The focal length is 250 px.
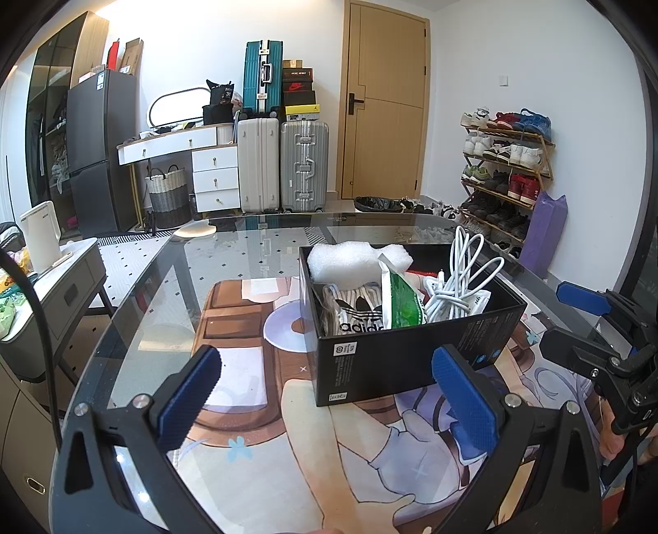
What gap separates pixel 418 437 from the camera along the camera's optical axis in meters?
0.143

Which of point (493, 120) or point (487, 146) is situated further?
point (487, 146)

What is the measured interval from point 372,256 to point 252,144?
5.548ft

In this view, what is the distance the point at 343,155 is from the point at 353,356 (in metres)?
2.371

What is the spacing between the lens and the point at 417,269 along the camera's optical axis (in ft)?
0.860

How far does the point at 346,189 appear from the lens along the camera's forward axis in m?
2.398

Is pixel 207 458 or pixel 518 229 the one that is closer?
pixel 207 458

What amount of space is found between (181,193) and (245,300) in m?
1.858

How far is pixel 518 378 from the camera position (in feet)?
0.581

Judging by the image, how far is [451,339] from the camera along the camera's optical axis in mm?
154

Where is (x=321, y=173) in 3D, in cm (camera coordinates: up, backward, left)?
(73.5, -176.1, 4.5)

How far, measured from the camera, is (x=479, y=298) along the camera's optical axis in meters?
0.195

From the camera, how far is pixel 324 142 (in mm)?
1636

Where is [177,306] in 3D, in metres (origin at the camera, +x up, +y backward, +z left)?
(-0.039, -0.261, 0.178)

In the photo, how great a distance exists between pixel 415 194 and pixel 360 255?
8.875ft

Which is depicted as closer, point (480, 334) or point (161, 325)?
point (480, 334)

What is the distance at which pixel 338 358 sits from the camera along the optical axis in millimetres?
140
